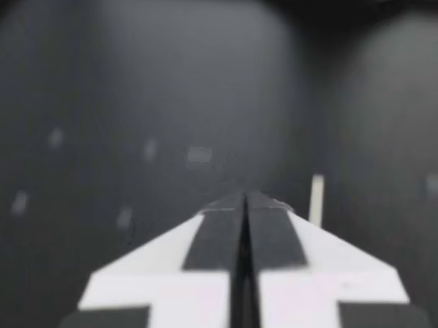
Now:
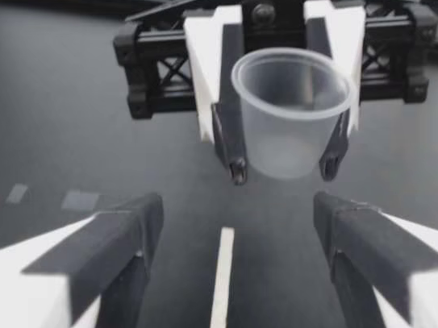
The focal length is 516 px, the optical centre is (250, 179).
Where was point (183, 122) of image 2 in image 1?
[276, 83]
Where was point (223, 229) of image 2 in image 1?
[314, 176]
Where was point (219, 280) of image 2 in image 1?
[313, 218]
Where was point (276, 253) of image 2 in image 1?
[358, 197]
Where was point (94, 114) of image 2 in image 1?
[202, 78]
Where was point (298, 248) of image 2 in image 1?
[376, 193]
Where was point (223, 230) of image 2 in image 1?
[314, 177]
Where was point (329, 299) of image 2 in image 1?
[402, 235]
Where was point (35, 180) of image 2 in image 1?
[161, 138]
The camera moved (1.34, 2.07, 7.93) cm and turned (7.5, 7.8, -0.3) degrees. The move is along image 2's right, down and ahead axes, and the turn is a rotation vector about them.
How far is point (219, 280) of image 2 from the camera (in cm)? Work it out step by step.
Same point in image 1: (313, 218)
Lens distortion: small
Corrected for the turn = (313, 218) rotated by (-7.5, -7.8, 0.3) degrees = (242, 287)
Parallax in x = 242 - 219 = 23 px
Pixels from centre = 242 - 250 = -8 px
Depth = (focal length * move right - pixels from centre * move ahead) / parallax = (516 * 1.34 - (-8) * 7.93) / 23 = (691.44 - (-63.44)) / 23 = 754.88 / 23 = 32.8 cm
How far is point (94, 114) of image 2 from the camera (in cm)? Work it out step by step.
Same point in image 1: (202, 78)
Lens distortion: small
Corrected for the turn = (202, 78) rotated by (-7.5, -7.8, 0.3) degrees = (131, 145)
Parallax in x = 131 - 94 = 37 px
Pixels from centre = 131 - 250 = -119 px
Depth = (focal length * move right - pixels from centre * move ahead) / parallax = (516 * 1.34 - (-119) * 7.93) / 37 = (691.44 - (-943.67)) / 37 = 1635.11 / 37 = 44.2 cm
